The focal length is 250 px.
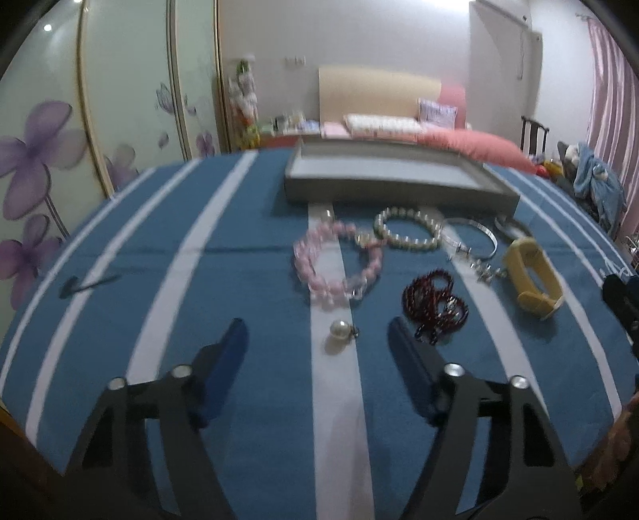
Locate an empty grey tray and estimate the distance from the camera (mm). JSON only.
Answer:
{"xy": [399, 192], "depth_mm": 266}

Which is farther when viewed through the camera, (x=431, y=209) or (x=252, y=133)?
(x=252, y=133)

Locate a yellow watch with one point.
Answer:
(533, 276)

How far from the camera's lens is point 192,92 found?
3.978 feet

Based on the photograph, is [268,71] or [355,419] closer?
[355,419]

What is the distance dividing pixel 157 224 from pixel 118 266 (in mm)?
81

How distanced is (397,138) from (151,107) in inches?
66.03

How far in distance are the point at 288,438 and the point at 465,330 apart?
13.7 centimetres

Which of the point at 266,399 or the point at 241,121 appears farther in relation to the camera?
the point at 241,121

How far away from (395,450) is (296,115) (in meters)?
2.286

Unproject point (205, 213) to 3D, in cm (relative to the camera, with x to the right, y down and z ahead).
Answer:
(-14.0, -5.8, 27.5)

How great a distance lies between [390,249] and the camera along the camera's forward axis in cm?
21.8

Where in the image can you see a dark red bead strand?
(435, 308)

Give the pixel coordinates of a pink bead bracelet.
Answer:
[336,264]

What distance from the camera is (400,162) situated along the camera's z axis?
1.321 ft

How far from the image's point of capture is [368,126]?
1.637m

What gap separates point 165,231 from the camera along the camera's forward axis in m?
0.250

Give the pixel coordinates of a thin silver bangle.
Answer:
(473, 240)

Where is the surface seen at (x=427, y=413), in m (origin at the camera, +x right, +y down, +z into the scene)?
(0.035, 0.050, 0.063)

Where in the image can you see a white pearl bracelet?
(407,228)

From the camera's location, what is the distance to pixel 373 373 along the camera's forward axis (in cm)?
13.2

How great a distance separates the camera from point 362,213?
0.869 feet

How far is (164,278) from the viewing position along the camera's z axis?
19.1cm
